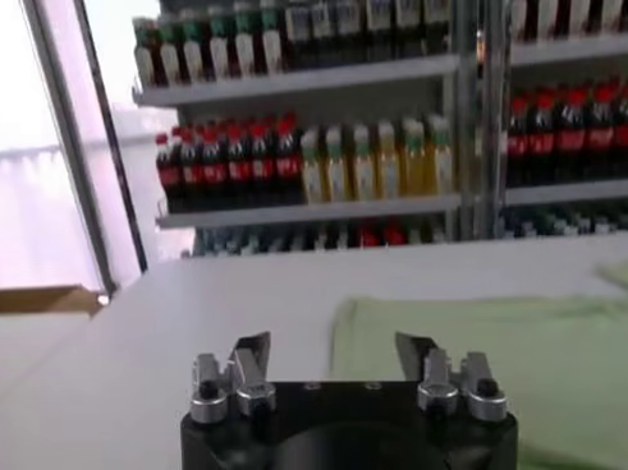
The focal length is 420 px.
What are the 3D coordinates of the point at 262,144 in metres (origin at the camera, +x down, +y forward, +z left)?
(-0.254, 1.198, 0.145)

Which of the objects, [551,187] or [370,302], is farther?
[551,187]

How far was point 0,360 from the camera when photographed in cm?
47.6

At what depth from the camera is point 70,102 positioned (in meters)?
1.872

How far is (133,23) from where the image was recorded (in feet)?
3.818

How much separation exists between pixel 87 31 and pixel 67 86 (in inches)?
38.76

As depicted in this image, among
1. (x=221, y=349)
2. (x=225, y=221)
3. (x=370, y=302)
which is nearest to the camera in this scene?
(x=221, y=349)

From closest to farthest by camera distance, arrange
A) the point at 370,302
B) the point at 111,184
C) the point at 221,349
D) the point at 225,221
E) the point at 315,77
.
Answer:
the point at 221,349
the point at 370,302
the point at 315,77
the point at 225,221
the point at 111,184

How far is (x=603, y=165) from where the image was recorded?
3.699ft

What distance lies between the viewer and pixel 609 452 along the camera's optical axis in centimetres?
29.6

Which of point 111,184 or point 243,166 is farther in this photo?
point 111,184

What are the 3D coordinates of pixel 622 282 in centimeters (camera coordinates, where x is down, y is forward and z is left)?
(5.8, 50.7, -37.0)

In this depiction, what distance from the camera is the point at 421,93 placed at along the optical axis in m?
1.424

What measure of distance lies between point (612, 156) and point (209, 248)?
1210 mm

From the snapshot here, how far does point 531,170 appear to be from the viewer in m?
1.154

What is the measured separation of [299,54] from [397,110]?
1.452 ft

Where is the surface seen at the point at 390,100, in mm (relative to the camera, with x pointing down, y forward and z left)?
(-454, 1433, -258)

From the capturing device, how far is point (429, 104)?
1.439 metres

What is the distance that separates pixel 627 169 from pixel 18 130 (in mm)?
2389

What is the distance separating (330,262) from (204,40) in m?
0.838

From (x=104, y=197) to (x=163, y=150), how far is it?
3.161 ft

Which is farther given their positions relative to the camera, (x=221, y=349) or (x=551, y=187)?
(x=551, y=187)

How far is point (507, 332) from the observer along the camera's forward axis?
0.438 metres
